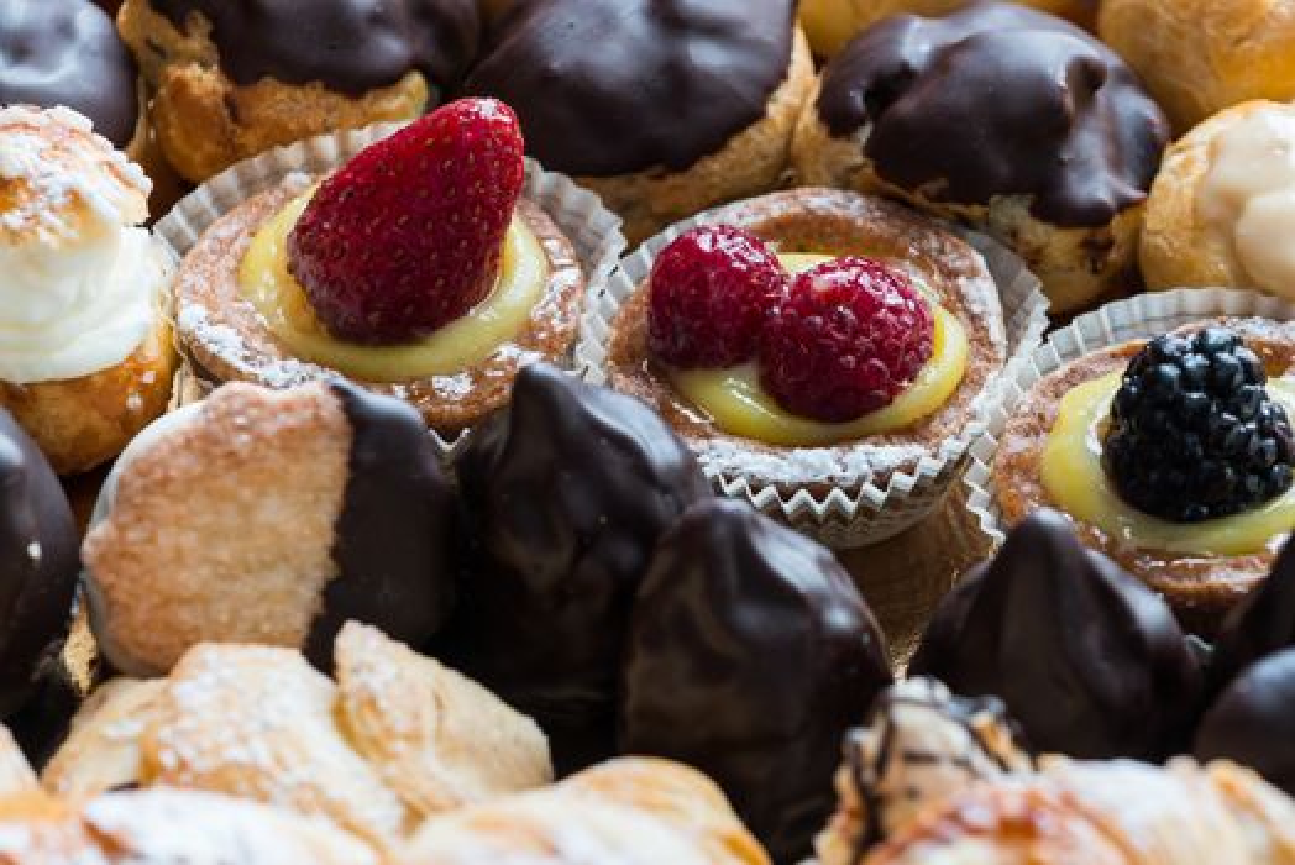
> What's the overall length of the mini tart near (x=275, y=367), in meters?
About 0.044 m, I think.
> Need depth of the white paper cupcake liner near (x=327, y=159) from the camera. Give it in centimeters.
It's about 34.6 cm away.
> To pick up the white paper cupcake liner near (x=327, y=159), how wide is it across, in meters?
About 0.055 m across.
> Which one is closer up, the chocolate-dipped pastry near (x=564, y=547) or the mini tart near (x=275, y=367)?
Closer: the chocolate-dipped pastry
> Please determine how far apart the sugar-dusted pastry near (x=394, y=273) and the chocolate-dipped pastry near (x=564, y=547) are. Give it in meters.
approx 0.059 m
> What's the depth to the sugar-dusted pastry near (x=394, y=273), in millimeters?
Depth: 306 mm.
